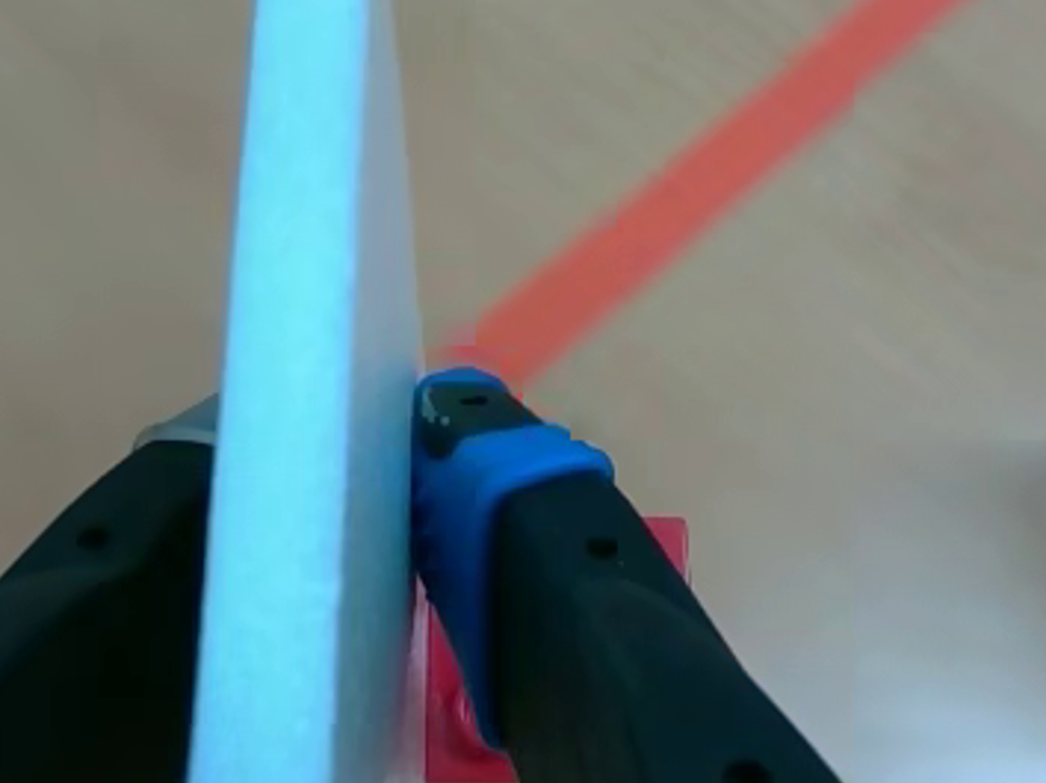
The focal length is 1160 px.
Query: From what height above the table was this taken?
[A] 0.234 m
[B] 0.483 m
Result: A
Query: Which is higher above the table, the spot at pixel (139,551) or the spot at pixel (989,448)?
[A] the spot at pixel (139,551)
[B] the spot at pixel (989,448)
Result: A
